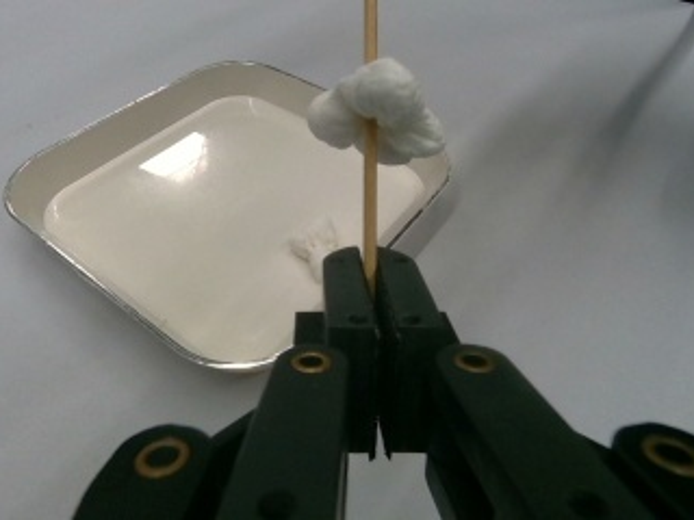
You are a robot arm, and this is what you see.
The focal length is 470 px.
Looking through the camera, the spot at pixel <536, 295> is about 189 millimetres away.
The camera is separated from the spot at pixel <428, 92> by 285 millimetres.
The image puts the spot at pixel <556, 159> at a depth of 249 millimetres.
The camera sees the spot at pixel <278, 278> at a depth of 182 millimetres.
The spot at pixel <263, 406> appears at a camera distance of 62 millimetres.
The spot at pixel <152, 215> appears at a camera distance of 198 millimetres.
